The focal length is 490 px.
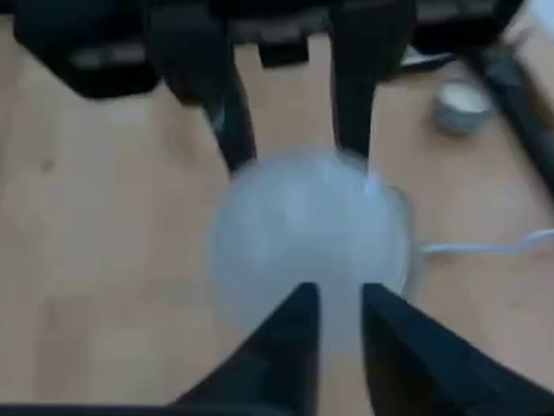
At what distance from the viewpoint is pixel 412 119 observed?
53.9 centimetres

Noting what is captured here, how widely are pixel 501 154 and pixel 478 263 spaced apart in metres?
0.149

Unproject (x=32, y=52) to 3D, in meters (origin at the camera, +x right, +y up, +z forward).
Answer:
(-0.092, 0.059, 0.188)

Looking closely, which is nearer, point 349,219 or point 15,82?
point 349,219

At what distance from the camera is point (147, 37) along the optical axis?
18.3 cm

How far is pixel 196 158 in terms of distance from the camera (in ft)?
1.584

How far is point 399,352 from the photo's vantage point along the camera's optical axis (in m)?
0.075

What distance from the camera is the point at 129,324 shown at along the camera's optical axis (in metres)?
0.380

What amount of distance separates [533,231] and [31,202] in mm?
464

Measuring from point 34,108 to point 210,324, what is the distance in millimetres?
298

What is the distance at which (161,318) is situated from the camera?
15.16 inches

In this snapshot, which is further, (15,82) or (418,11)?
(15,82)

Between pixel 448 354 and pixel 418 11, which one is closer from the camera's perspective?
pixel 448 354

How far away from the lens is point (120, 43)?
0.202 m

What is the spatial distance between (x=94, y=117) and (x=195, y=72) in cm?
35.4

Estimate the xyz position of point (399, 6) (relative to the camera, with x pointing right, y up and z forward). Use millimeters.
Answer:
(45, 74, 179)

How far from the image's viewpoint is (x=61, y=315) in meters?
0.380

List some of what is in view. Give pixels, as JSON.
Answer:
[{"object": "globe", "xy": [308, 237]}, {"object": "thin white cord", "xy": [513, 243]}]
